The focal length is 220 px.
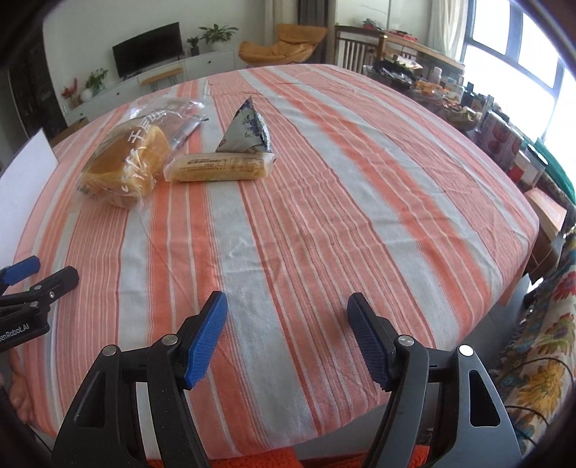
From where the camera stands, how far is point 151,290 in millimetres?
124

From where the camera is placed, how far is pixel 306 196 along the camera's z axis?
0.17m

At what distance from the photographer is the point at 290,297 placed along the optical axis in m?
0.12

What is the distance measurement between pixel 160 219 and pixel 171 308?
7.8cm

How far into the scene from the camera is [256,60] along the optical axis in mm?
1417

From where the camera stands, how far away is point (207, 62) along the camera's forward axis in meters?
1.85

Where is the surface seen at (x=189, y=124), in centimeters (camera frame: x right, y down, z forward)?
(-11.9, -14.2, 23.2)

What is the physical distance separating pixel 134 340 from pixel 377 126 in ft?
1.12

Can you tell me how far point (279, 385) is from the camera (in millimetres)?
94

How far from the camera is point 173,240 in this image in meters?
0.15

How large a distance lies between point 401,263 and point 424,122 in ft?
1.01

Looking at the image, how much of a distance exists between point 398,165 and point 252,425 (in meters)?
0.24

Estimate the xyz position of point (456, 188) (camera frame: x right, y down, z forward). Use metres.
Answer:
(0.186, -0.053, 0.184)

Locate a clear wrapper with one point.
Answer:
(220, 166)

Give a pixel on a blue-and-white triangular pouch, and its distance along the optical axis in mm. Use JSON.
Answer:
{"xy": [248, 126], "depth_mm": 178}

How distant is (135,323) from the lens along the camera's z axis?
11.0 cm

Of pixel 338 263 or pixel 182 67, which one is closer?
pixel 338 263

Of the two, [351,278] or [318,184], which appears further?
[318,184]

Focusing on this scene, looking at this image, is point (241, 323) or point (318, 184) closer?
point (241, 323)
